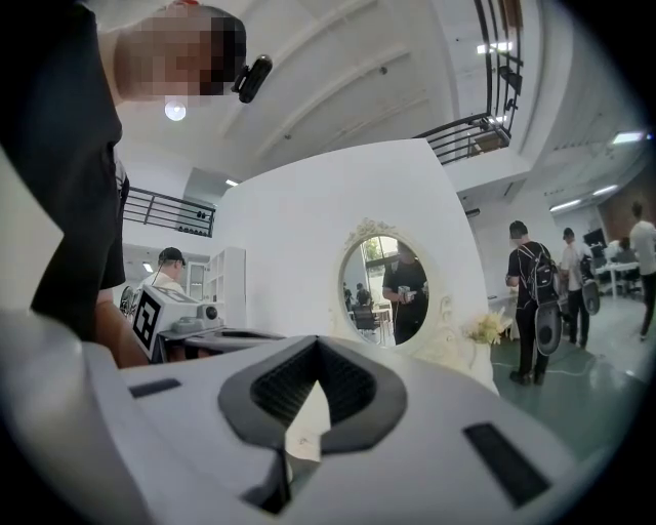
[request] Using depth, how far is the spot at (357, 126) from the spot at (321, 281)? Give it in m. Return JSON.
[reply] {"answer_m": 4.49}
[request] Camera-to-spot at (217, 214) range? Give it in m. Return JSON.
[reply] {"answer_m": 2.97}
[request] camera-to-spot at (214, 241) minus camera-to-spot at (321, 281)? Give it in m. Return JSON.
[reply] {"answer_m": 1.73}
[request] The spot at (401, 143) closer than 0.6 m to the lens? Return JSON.
[reply] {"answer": false}
[request] Estimate the distance between the camera and the spot at (237, 321). Give it in m. Return JSON.
[reply] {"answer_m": 1.49}
